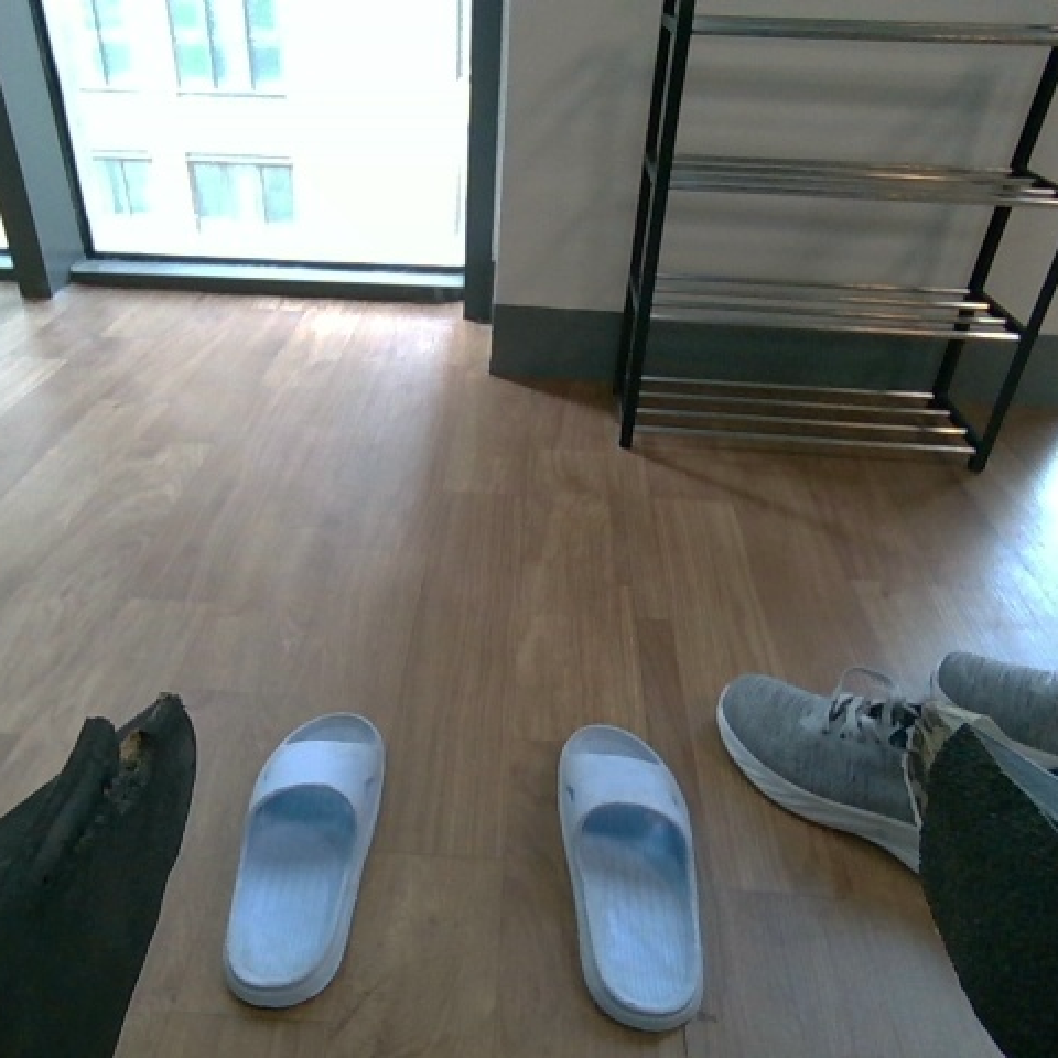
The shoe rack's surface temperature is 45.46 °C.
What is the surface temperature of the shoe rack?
45.46 °C
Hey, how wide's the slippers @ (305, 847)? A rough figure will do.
about 4 inches
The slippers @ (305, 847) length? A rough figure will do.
about 9 inches
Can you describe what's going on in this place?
A pair of light blue slides sits on a wood-look floor, with grey lace-up sneakers off to the right and dark gripper fingers at both lower corners. Behind them, a black-framed rack with metal bars stands against a pale wall, next to a bright window looking out on another building.
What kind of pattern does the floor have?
It has a wood-grain pattern laid out in planks.
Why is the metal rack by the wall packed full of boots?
It isn't; the shelves of the rack that are in view are empty.
